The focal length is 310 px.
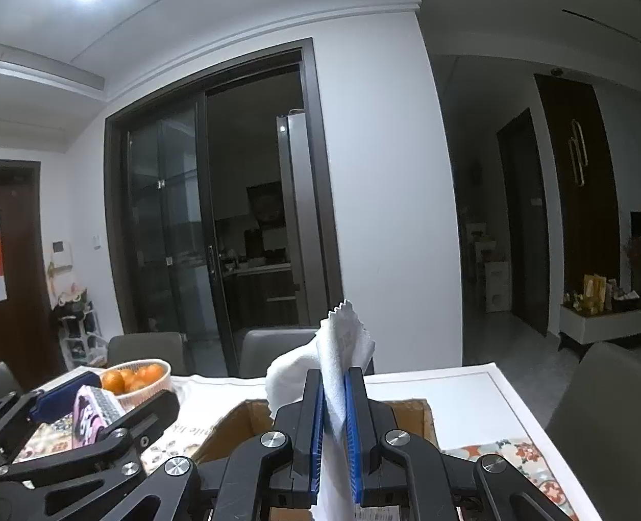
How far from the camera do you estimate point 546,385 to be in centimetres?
152.5

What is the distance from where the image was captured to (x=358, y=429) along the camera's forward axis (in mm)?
79

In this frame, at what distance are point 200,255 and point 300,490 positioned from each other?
1876mm

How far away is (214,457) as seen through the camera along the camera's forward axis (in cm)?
27.0

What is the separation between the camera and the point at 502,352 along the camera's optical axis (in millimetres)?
2174

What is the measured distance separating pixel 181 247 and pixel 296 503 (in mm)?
1954

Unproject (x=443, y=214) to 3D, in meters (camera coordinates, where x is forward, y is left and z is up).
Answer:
(1.393, -0.574, 0.225)

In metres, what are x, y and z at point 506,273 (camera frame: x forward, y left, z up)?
(3.090, -2.068, -0.098)

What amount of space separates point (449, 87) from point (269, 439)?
304.6cm

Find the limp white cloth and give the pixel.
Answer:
[341,351]

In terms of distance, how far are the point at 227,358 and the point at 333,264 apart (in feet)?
2.960

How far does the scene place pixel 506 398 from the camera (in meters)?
0.485

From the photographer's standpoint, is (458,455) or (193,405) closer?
(458,455)

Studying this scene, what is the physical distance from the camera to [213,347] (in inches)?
72.61

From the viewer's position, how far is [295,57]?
150.6 cm

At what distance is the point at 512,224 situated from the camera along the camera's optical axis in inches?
118.20

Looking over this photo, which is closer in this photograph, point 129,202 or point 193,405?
point 193,405
